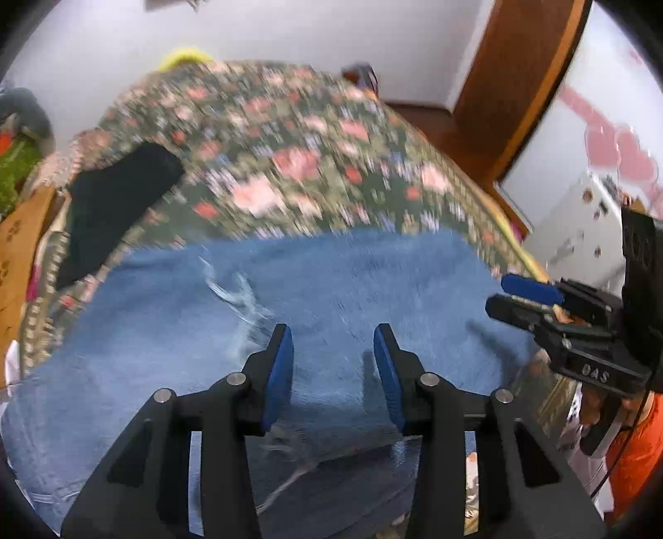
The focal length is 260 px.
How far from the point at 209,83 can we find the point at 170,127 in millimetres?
160

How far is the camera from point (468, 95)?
5.260 feet

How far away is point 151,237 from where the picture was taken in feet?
0.635

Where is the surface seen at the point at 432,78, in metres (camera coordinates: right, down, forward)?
(0.830, -1.570, 1.552)

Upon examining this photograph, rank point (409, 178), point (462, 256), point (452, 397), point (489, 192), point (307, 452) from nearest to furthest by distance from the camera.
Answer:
point (452, 397) → point (307, 452) → point (462, 256) → point (409, 178) → point (489, 192)

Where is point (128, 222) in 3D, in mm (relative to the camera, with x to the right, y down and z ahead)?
(-286, -64, 266)

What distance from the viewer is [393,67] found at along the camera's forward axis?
1.377 metres

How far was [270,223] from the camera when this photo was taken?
239 mm

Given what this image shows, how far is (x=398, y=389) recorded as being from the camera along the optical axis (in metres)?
0.075

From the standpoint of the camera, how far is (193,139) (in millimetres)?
383

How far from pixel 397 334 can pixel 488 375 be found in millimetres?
94

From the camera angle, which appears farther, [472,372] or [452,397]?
[472,372]

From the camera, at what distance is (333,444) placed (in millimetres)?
123

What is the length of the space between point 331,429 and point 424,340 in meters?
0.096

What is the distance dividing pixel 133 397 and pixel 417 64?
2.216 metres

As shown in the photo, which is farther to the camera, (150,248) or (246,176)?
(246,176)

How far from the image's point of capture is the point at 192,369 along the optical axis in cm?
12.9

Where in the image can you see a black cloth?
[116, 207]
